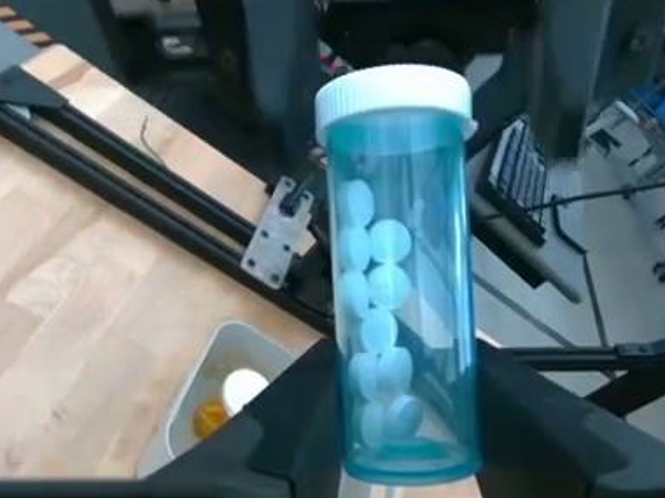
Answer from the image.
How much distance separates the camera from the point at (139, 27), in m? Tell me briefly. In this image, the depth of the point at (139, 27) is roughly 0.167 meters.
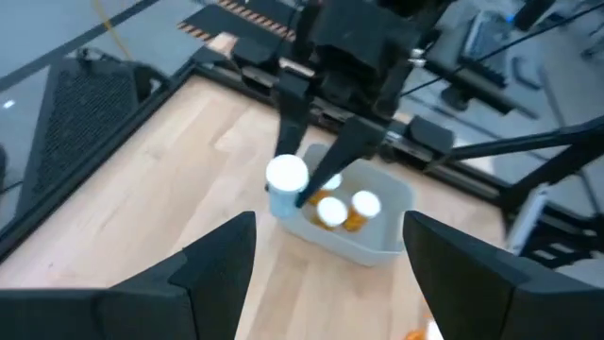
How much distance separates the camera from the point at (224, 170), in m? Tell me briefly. In this image, the depth of the point at (224, 170) is roughly 0.517 meters.
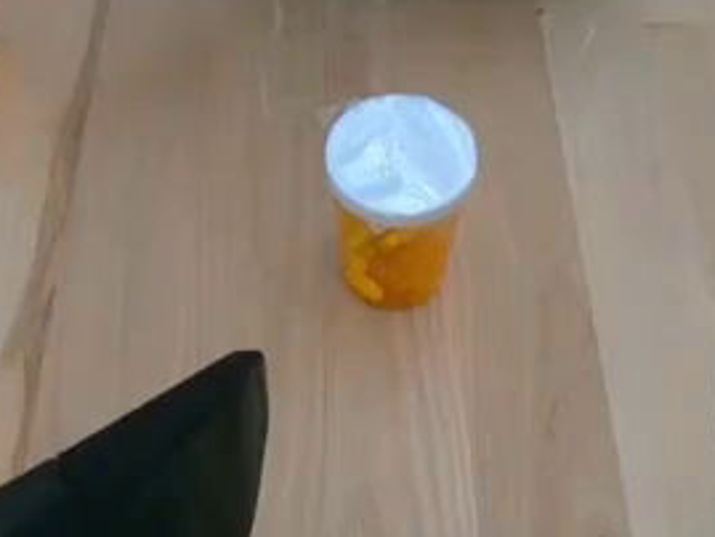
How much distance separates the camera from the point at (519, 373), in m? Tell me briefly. In this image, the depth of the point at (519, 373) is roughly 0.288 meters.
